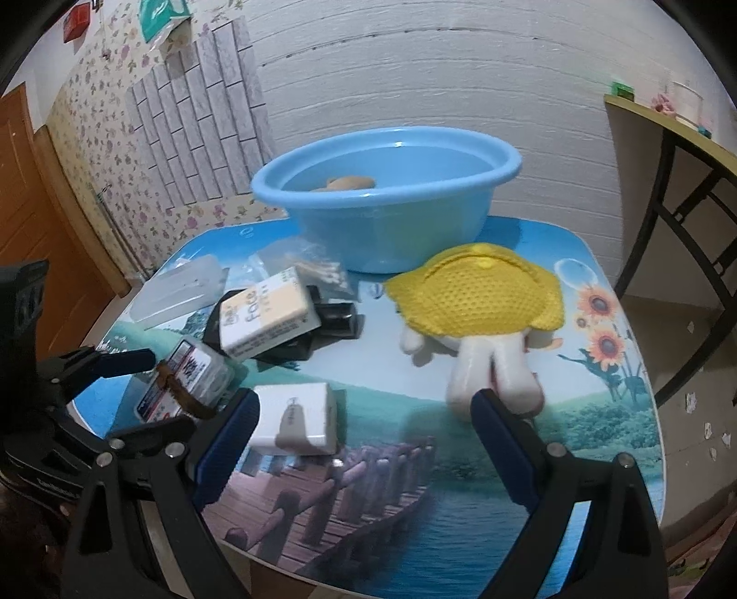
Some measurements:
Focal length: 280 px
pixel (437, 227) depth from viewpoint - 19.3 cm
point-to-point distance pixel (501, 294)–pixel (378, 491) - 12.2 cm
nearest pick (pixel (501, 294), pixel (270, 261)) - pixel (501, 294)
